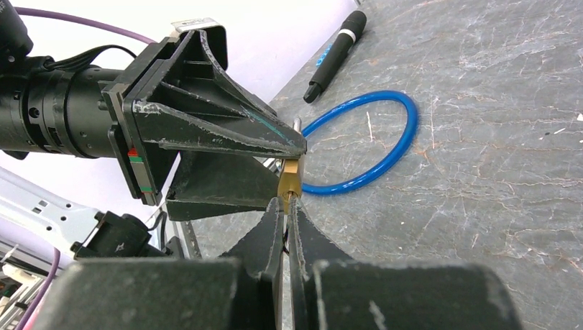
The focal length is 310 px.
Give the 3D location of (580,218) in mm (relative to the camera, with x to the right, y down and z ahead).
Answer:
(194, 36, 208)

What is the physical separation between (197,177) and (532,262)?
23.0 centimetres

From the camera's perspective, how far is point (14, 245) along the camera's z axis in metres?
0.65

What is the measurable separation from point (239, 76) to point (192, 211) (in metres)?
0.64

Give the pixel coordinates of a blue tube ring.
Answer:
(361, 141)

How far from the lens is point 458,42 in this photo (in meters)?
0.42

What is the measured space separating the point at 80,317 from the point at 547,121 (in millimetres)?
341

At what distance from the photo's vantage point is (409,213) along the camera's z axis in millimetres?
297

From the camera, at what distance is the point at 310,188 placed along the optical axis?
0.41 m

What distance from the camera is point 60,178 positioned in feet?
2.18

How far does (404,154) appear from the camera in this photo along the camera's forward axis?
351 millimetres

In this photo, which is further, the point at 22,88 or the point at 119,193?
the point at 119,193

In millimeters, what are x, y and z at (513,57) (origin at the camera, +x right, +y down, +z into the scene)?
(241, -116, 337)

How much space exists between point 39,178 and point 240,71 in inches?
19.63

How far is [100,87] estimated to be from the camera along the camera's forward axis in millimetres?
177

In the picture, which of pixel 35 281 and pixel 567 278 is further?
pixel 35 281

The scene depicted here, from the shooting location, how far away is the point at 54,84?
0.17 m

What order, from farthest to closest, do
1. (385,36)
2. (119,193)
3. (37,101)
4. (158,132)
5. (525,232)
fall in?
1. (119,193)
2. (385,36)
3. (525,232)
4. (37,101)
5. (158,132)
